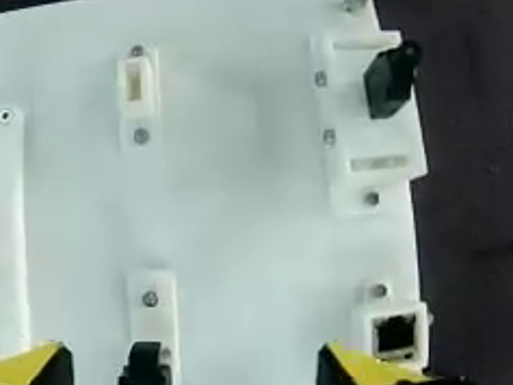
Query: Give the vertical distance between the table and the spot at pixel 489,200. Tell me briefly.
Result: It's 0.000 meters up.
